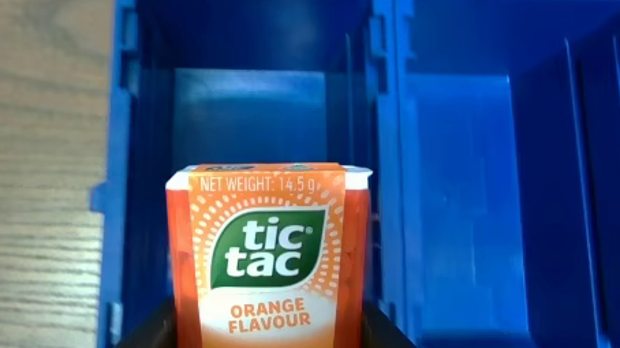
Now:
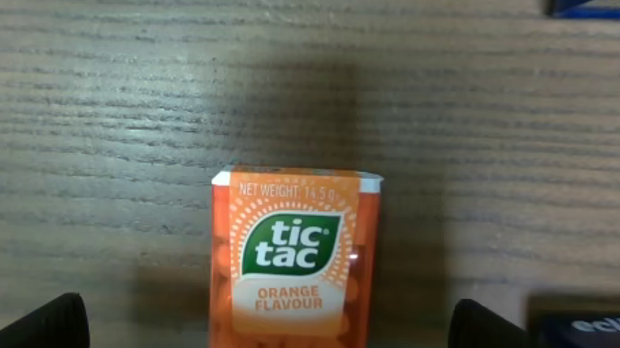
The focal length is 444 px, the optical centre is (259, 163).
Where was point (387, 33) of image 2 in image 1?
out of view
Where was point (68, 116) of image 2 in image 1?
out of view
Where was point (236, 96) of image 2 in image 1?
out of view
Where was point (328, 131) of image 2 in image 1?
out of view
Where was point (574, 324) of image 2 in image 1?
out of view
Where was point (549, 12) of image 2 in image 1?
out of view
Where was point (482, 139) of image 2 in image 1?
out of view
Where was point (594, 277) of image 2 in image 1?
out of view
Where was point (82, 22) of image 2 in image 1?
out of view
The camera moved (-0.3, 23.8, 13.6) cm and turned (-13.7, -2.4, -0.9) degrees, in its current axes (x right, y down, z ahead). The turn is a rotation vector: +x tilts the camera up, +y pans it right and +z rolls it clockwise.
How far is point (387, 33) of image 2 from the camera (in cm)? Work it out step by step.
Same point in image 1: out of view, so can't triangulate
Depth: about 10.8 cm
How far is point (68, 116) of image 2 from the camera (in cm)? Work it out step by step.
Same point in image 1: out of view, so can't triangulate
Depth: about 11.0 cm
